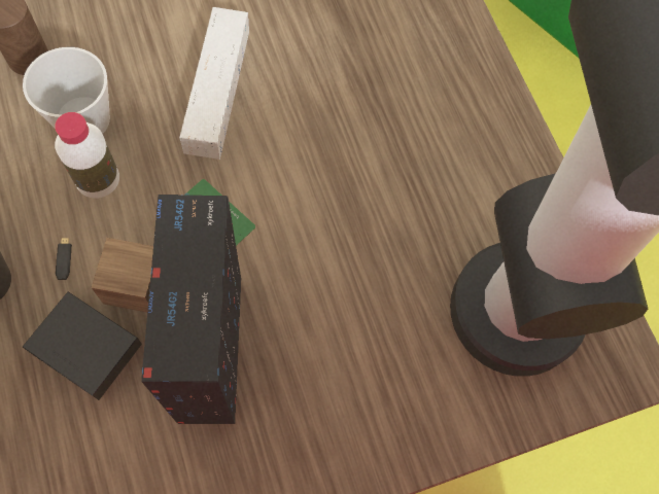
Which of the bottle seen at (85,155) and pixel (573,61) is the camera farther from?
Pixel (573,61)

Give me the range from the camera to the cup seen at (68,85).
875 mm

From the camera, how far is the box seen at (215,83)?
871 mm

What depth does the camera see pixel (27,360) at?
781 mm

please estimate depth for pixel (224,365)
633 mm

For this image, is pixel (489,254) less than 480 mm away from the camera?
No

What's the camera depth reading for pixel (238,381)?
785 mm

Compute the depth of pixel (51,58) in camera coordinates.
835 mm

